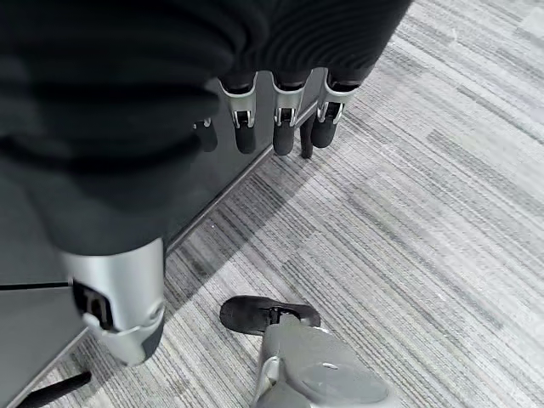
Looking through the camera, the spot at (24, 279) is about 20.2 cm away.
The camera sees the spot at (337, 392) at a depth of 17.0 cm.
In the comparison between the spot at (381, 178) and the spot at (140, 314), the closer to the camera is the spot at (140, 314).
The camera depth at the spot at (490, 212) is 52.2 cm.
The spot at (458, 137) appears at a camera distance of 56.6 cm.
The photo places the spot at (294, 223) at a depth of 57.4 cm.
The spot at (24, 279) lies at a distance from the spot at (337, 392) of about 23.7 cm.
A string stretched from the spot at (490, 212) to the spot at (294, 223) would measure 37.9 cm.
